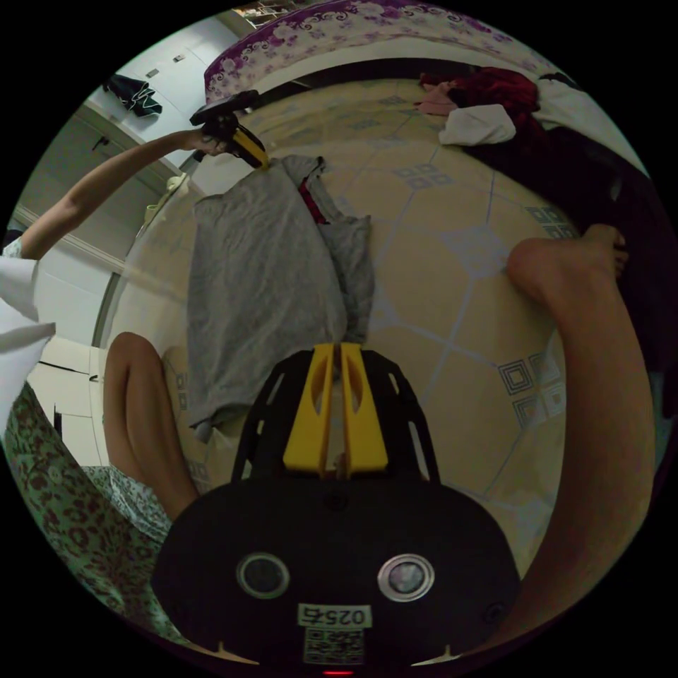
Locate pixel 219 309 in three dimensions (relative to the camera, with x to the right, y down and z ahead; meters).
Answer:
(-0.183, -0.053, 0.269)

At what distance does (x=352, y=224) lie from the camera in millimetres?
232

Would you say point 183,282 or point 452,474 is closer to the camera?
point 452,474

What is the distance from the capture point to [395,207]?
22.0 cm

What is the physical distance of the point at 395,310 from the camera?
196mm

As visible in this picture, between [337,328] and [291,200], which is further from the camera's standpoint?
[291,200]

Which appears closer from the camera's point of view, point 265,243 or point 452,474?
point 452,474

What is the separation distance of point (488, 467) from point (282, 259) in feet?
1.103

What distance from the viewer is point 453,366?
16.7cm

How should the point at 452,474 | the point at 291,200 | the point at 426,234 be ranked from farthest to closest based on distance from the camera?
the point at 291,200, the point at 426,234, the point at 452,474

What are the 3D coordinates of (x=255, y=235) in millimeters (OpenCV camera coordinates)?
(-141, -180, 286)

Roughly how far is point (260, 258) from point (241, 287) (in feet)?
0.163

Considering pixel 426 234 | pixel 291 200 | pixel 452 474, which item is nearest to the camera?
pixel 452 474

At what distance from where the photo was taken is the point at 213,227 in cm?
35.3

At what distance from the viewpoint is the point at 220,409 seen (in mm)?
220

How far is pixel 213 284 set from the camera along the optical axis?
28.9cm

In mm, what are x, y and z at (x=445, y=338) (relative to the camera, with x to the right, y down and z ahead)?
(99, -6, 174)

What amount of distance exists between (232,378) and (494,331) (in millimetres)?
300

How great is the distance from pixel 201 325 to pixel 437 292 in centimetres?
33.4

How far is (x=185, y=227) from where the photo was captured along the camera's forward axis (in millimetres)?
454

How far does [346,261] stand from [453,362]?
160mm

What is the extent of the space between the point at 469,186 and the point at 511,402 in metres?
0.284

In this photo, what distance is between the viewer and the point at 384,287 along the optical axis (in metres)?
0.204
